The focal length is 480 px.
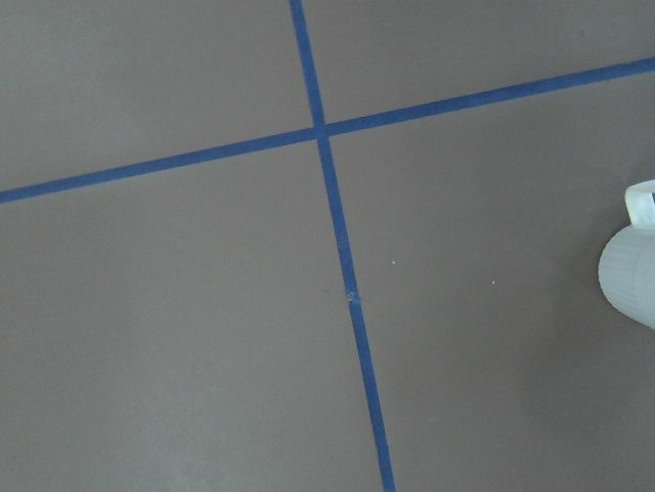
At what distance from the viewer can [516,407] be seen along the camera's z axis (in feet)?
1.251

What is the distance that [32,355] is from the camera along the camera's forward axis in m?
0.419

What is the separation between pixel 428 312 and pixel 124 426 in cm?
28.1

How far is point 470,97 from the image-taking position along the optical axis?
365mm

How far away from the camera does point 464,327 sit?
380 millimetres

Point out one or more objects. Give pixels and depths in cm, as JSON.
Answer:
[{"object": "cup", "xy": [629, 261], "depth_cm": 32.8}]

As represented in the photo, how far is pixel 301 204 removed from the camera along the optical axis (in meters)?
0.385

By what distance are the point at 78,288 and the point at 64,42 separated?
20.6cm

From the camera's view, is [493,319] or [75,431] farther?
[75,431]

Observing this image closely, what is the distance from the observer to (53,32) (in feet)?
1.287

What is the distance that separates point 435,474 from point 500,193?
0.234 meters

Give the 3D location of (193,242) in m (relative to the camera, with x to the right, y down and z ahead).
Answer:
(-0.111, -0.005, 0.396)

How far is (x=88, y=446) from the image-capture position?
1.381ft

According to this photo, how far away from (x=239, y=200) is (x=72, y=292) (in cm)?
16.9

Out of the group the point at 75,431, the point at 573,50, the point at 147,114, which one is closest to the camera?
the point at 573,50

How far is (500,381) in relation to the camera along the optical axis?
38.1 cm

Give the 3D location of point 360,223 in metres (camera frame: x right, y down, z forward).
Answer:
(0.026, -0.020, 0.381)

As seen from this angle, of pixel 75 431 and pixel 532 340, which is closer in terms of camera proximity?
pixel 532 340
